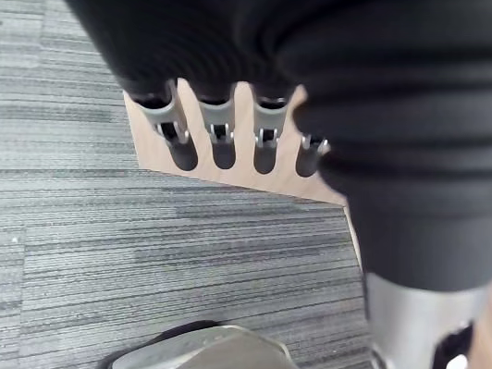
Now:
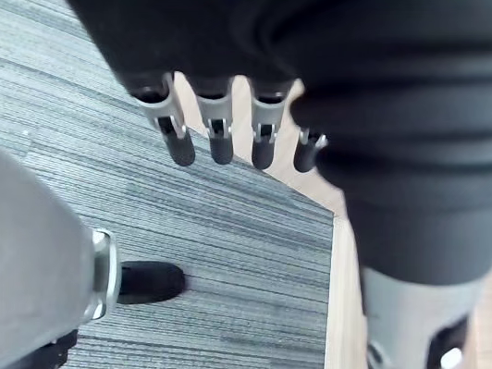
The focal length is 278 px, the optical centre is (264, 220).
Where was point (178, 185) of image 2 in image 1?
[182, 234]
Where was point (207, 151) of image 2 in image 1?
[198, 187]
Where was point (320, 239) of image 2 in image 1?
[338, 234]
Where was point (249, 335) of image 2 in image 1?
[303, 357]
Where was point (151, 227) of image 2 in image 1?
[172, 286]
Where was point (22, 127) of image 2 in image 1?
[9, 234]
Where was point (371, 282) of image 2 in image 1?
on the gripper
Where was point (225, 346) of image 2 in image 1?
out of view
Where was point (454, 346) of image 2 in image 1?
on the gripper
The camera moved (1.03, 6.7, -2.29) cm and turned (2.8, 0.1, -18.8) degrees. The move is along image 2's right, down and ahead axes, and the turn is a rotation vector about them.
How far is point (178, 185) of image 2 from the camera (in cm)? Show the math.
Match in image 1: (182, 234)
Lens distortion: small
Without the rotation = (182, 234) rotated by (-2.8, -0.1, 18.8) degrees = (179, 220)
Parallax in y = 220 - 185 = 35 px
Pixels from centre = 220 - 220 = 0 px
Depth = (focal length × move down - pixels from centre × move ahead) / parallax = (278 × 6.7 - 0 × (-2.29)) / 35 = (1862.6 - 0) / 35 = 1862.6 / 35 = 53.2 cm
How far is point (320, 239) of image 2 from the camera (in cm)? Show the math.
Match in image 1: (338, 234)
Lens distortion: small
Without the rotation = (338, 234) rotated by (-2.8, -0.1, 18.8) degrees = (327, 271)
Parallax in y = 271 - 239 = 32 px
Pixels from centre = 271 - 220 = 51 px
Depth = (focal length × move down - pixels from centre × move ahead) / parallax = (278 × 6.7 - 51 × (-2.29)) / 32 = (1862.6 - (-116.79)) / 32 = 1979.39 / 32 = 61.9 cm
